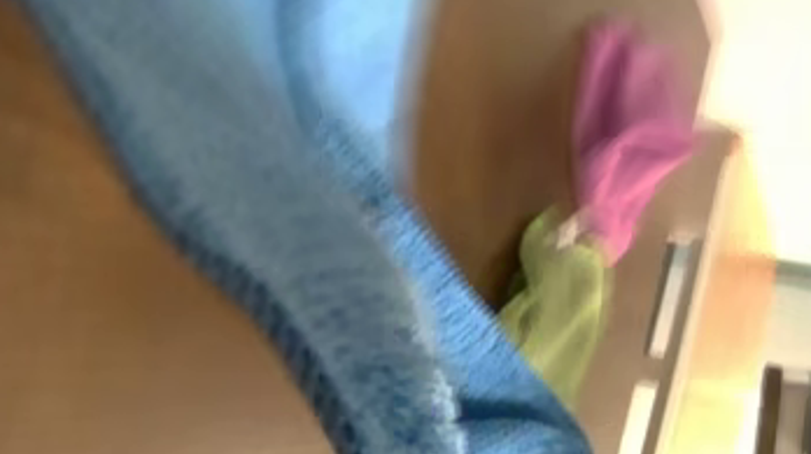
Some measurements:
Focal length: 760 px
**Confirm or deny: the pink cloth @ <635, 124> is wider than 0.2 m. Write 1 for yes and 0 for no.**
0

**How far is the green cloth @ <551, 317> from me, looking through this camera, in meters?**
I'd say 0.508 m.

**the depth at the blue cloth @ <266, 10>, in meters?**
It's roughly 0.251 m from the lens.

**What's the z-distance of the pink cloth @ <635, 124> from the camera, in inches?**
21.0 in.

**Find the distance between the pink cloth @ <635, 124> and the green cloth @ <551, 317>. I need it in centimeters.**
Looks like 15.3 cm.

